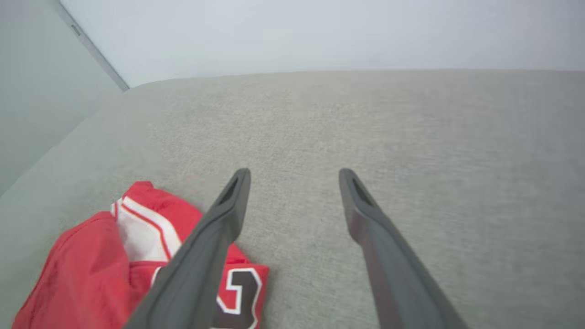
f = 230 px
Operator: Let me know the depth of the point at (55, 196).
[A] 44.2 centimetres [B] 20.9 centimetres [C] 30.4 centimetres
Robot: C
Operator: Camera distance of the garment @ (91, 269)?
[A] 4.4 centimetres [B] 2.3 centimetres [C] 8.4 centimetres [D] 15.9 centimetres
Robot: D
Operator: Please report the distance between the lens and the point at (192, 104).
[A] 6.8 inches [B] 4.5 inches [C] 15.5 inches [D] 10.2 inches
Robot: C
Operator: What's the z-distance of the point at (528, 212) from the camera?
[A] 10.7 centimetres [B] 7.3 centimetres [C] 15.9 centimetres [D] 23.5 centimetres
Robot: C
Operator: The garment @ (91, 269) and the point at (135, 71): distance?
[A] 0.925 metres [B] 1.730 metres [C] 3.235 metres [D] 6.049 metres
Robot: A
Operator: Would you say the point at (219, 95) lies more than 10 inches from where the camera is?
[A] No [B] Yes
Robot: B
